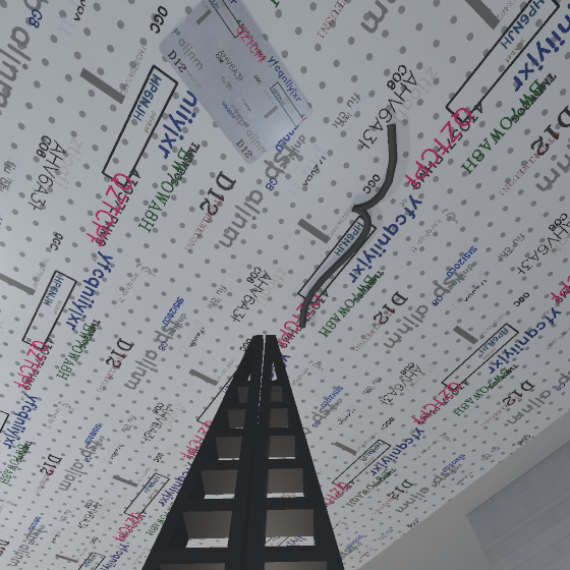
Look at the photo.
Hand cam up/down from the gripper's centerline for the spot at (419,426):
down
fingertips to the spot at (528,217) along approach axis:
14.5 centimetres
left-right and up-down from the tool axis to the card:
left by 2.2 centimetres, then up by 10.2 centimetres
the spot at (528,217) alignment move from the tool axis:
right by 19.0 centimetres, then up by 1.1 centimetres
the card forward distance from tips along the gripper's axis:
13.8 centimetres
